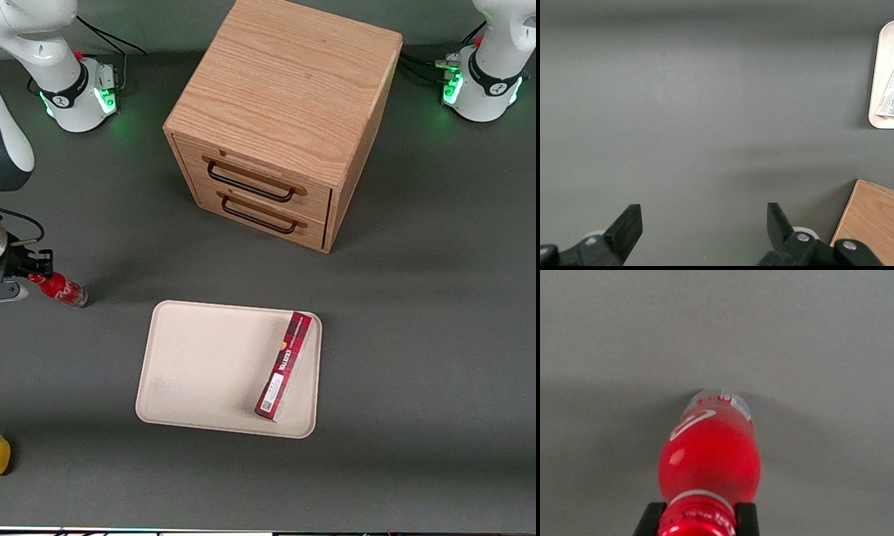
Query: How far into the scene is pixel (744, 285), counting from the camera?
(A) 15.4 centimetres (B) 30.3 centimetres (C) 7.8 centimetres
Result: B
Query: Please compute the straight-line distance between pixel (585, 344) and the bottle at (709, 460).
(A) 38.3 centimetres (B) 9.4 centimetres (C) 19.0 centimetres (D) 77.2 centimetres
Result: C
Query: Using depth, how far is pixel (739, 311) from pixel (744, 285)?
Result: 2.0 centimetres.
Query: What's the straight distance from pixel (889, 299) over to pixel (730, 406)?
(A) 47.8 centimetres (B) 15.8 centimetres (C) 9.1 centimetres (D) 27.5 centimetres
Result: B
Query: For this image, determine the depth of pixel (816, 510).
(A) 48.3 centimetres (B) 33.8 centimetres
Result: B
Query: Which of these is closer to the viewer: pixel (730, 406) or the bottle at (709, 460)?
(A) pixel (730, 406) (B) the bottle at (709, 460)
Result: B
